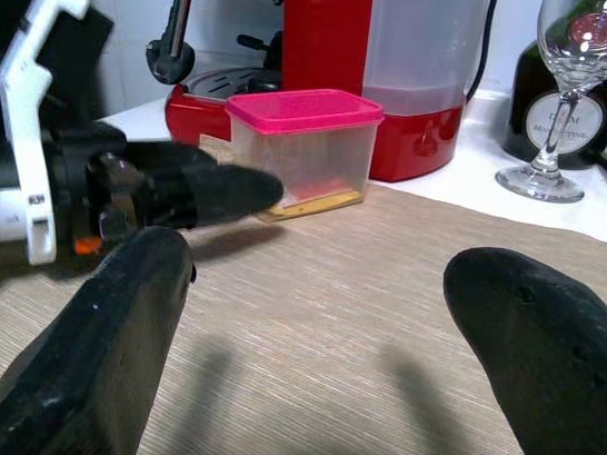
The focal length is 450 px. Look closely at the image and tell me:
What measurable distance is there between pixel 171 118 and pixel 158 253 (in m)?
0.341

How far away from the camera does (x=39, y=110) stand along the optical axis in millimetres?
181

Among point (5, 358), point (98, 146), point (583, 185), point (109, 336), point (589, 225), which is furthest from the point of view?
point (583, 185)

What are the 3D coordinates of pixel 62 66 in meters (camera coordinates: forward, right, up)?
(0.185, -0.102, 0.069)

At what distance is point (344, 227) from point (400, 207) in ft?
0.183

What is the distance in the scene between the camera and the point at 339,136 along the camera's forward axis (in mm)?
275

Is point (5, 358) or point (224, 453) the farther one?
point (5, 358)

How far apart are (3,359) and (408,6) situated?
30.9 centimetres

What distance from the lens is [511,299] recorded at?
0.267 feet

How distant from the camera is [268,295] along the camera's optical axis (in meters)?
0.217

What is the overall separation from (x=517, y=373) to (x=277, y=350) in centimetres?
11.8

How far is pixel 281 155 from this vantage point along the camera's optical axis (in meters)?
0.258

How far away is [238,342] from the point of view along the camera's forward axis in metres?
0.187

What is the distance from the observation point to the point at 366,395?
169 millimetres

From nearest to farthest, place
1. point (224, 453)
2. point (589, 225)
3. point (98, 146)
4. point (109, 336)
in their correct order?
point (109, 336), point (224, 453), point (98, 146), point (589, 225)

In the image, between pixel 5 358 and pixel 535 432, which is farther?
pixel 5 358

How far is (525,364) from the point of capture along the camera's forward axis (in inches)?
3.07

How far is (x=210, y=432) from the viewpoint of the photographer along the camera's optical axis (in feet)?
0.492

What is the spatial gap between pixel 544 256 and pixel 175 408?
0.740 ft

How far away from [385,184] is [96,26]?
236 millimetres

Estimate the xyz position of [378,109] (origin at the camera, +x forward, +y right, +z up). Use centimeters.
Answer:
(28.8, 4.8, 7.6)

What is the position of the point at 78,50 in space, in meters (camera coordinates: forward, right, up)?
(0.187, -0.097, 0.076)

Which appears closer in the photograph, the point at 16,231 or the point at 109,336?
the point at 109,336
